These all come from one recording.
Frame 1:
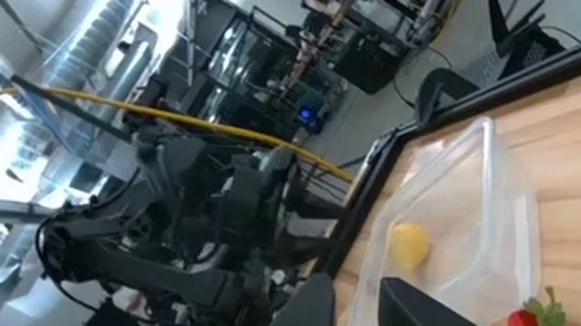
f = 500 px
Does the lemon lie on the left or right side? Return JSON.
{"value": "right"}

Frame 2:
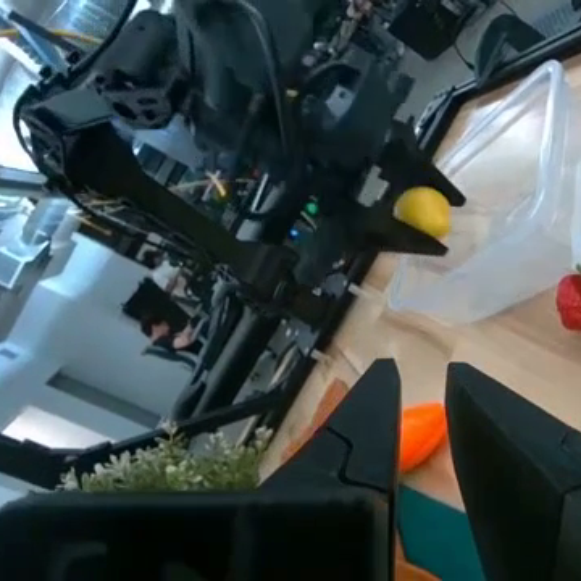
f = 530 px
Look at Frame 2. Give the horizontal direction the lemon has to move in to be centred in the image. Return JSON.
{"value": "left"}

